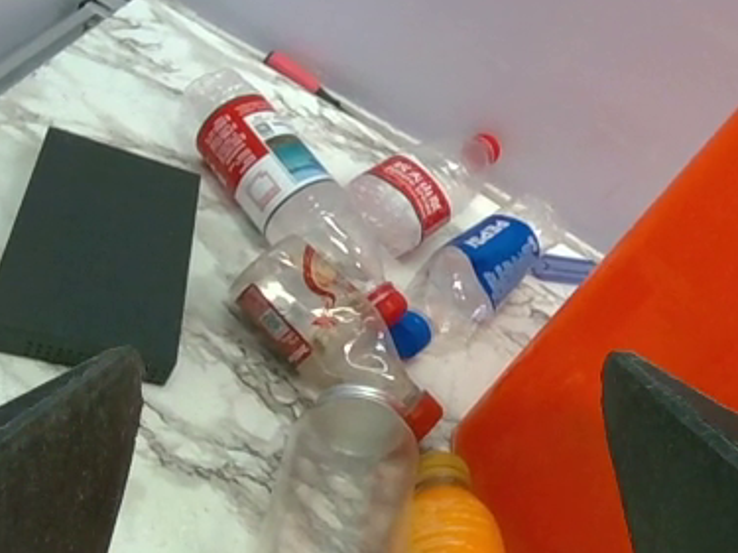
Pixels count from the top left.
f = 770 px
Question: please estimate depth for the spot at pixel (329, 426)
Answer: About 43.5 centimeters from the camera.

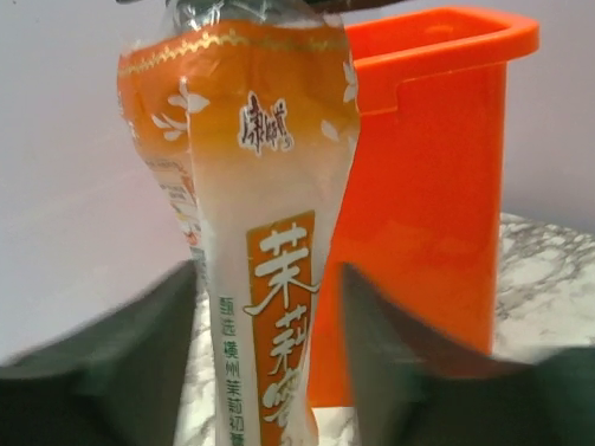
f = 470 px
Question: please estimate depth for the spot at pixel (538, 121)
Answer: About 76.0 centimeters from the camera.

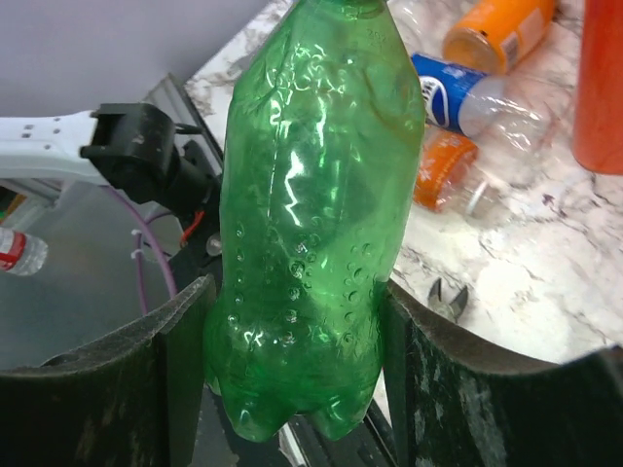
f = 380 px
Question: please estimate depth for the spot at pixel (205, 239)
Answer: About 45.4 centimeters from the camera.

